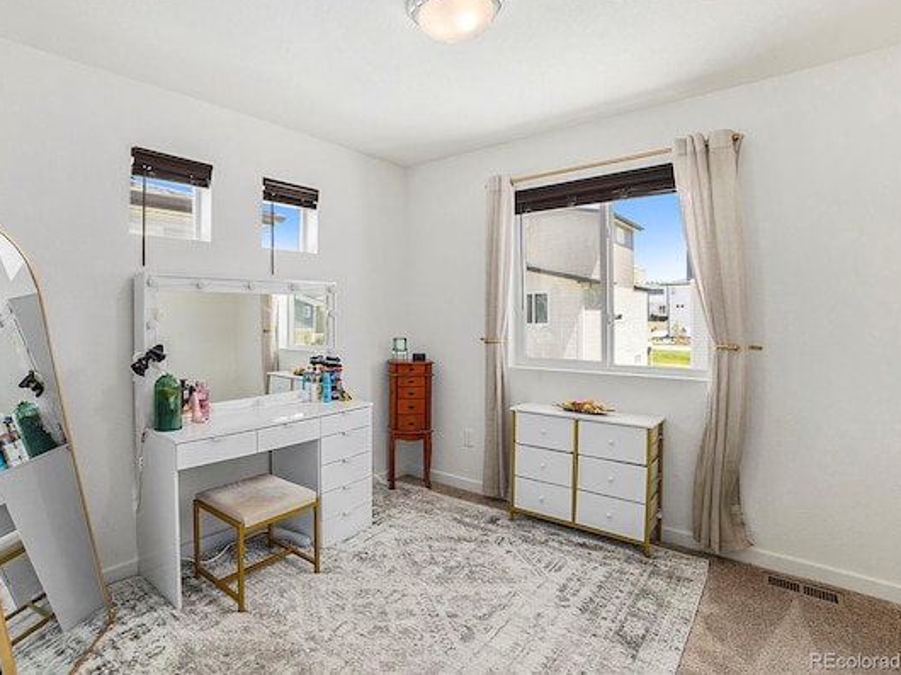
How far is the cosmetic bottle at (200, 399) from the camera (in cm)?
285.3
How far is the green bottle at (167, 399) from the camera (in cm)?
259.8
